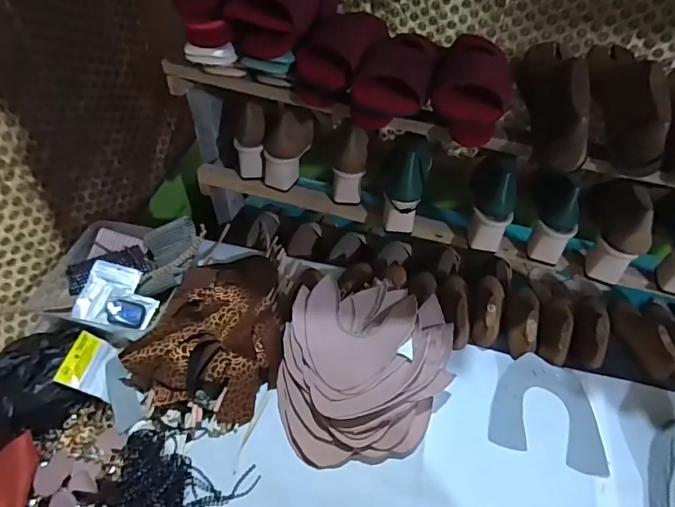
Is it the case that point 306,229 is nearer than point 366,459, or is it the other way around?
point 366,459

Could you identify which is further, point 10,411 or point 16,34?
point 16,34

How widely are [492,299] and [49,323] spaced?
2.257ft

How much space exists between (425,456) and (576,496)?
19.3cm

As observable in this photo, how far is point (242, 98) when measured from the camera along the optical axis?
0.729 m

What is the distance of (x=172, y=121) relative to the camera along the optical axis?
1.018 meters

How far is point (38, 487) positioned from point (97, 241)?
37.3 centimetres

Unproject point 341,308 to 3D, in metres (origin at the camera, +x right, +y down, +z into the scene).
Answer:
(0.007, 0.084, 0.694)

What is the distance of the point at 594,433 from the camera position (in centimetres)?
63.5

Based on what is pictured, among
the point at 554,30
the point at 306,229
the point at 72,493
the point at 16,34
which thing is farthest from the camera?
the point at 306,229

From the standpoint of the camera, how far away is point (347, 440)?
598 mm

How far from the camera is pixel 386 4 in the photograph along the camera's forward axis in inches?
32.64

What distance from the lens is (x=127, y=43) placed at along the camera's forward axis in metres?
0.829

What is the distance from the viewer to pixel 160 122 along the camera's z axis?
0.985m

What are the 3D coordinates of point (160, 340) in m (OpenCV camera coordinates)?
(-0.241, 0.118, 0.624)

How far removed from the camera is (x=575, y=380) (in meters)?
0.676

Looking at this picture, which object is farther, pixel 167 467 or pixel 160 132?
pixel 160 132

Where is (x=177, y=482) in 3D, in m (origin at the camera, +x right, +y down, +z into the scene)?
(-0.200, 0.284, 0.570)

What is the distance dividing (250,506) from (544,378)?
0.447 metres

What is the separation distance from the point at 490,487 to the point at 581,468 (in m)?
0.128

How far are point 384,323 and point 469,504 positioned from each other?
0.253 m

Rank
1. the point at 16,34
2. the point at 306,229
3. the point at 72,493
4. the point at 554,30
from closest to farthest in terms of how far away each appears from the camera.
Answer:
the point at 72,493
the point at 16,34
the point at 554,30
the point at 306,229

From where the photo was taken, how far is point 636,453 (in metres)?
0.619
